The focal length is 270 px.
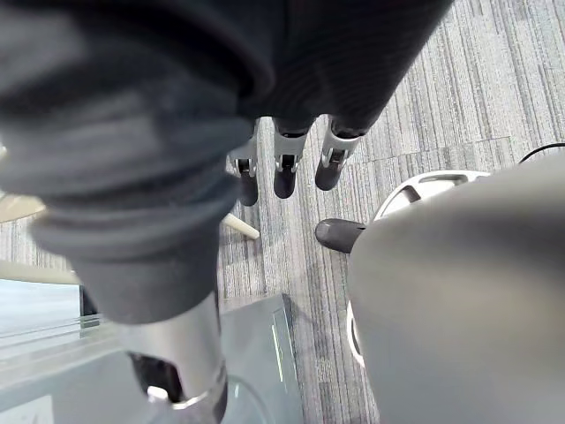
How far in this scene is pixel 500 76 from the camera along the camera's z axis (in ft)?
1.813

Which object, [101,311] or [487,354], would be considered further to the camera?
[487,354]

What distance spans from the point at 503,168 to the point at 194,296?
690 mm

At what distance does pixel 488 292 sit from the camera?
11.3 cm

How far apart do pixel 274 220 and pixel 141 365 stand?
57.1 centimetres

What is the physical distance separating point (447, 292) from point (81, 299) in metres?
0.847

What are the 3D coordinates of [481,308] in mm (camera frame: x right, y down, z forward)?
(90, 37, 114)

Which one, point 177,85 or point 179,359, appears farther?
point 179,359

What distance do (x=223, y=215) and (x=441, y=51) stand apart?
0.752 m

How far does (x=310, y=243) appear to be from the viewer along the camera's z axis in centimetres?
61.1

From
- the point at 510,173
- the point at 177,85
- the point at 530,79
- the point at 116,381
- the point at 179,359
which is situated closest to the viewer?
the point at 177,85

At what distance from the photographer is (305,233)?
0.617 metres

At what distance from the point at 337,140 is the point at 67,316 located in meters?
0.808

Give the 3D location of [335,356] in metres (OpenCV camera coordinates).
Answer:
(0.131, 0.288, 0.570)

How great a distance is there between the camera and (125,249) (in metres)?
0.052

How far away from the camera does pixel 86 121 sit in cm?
4.0

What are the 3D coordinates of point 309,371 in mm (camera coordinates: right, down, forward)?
(77, 325, 580)

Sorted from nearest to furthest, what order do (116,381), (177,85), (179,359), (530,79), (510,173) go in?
(177,85), (179,359), (510,173), (116,381), (530,79)

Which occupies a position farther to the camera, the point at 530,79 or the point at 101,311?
the point at 530,79

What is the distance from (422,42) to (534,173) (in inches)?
3.84

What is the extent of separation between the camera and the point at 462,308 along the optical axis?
11.9cm

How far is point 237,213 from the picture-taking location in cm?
66.4

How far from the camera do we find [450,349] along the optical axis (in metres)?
0.119
